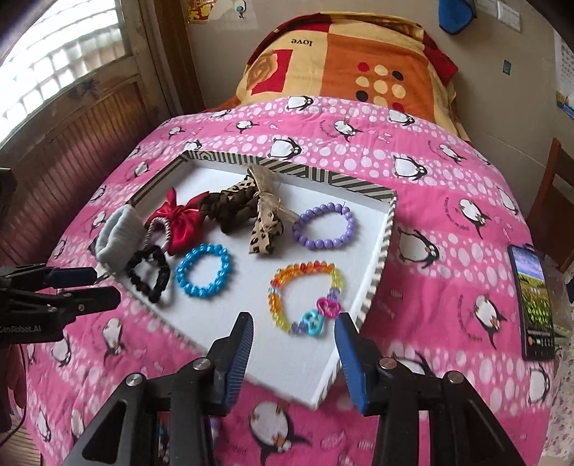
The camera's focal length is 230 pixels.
The distance from the camera to the surface at 414,109 comes out to 15.0 in.
The distance from the camera to the surface at 456,349 comes out to 5.9 in.
The distance from the camera to the surface at 154,168 comes out to 15.5 in.
The distance from the camera to the surface at 260,305 comes out to 7.9 in.
